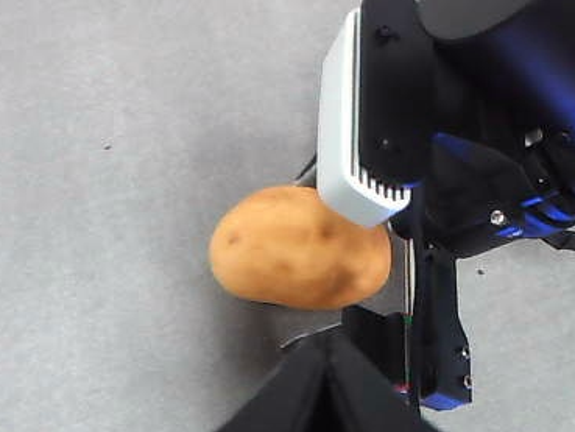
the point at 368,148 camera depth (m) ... 0.206
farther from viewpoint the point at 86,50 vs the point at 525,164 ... point at 86,50
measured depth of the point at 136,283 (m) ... 0.397
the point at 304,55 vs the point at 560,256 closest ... point at 560,256
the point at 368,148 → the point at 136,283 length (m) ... 0.227
